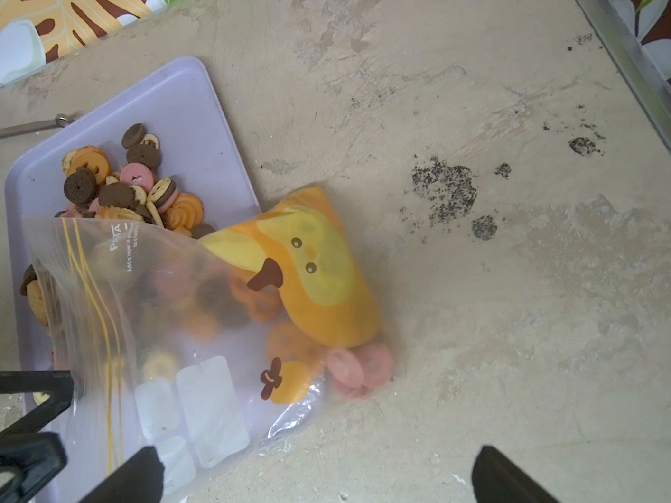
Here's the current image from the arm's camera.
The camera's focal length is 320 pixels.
* **forward distance from the gripper tips along the tool axis to the tray near column 183, row 108 (centimeters):** 32
* **alignment offset from the tool axis to the tray near column 183, row 108 (centimeters; count left and up as positive):** [15, 9]
